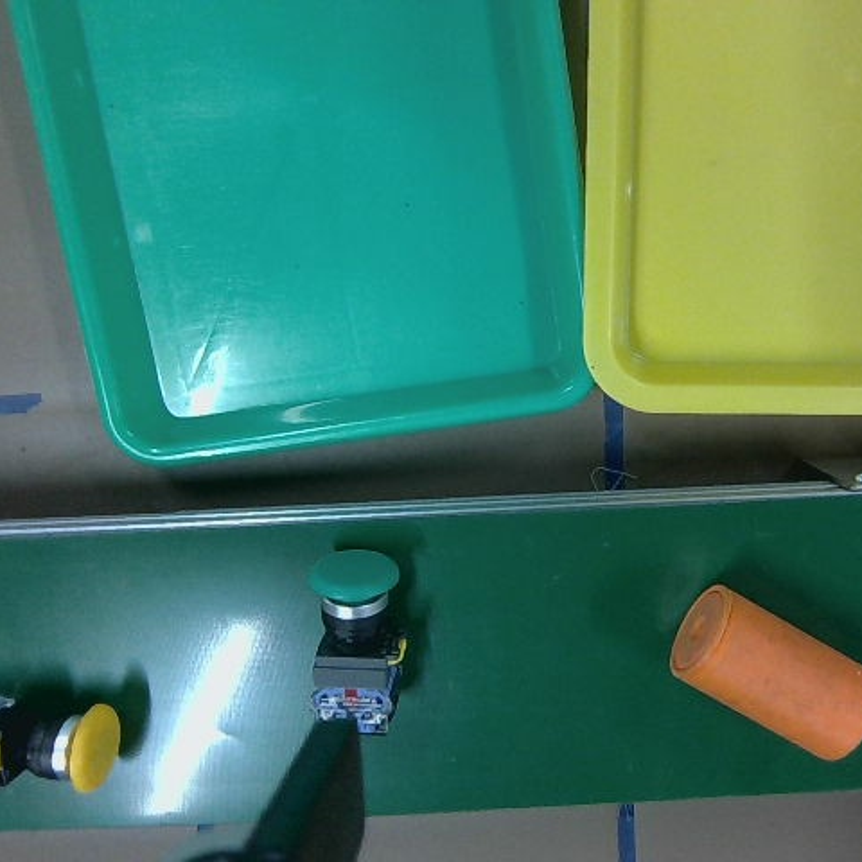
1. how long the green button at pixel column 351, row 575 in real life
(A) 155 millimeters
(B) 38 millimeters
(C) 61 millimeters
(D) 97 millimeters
B
